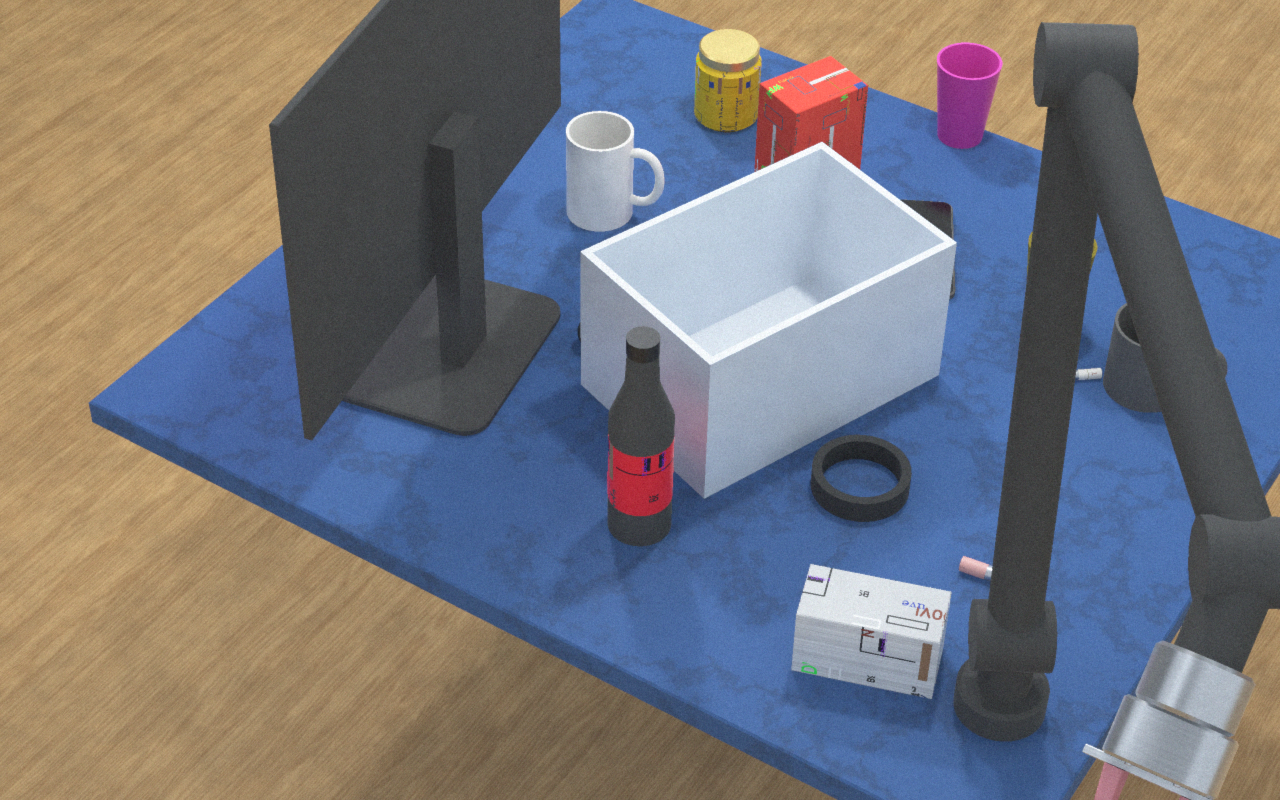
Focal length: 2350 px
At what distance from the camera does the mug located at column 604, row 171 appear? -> 8.1 ft
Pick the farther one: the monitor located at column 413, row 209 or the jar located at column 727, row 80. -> the jar
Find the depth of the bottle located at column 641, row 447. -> 6.9 ft
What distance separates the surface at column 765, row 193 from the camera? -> 7.7 ft
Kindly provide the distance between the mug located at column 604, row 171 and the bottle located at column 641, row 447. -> 1.6 ft
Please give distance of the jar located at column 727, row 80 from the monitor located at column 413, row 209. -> 1.8 ft
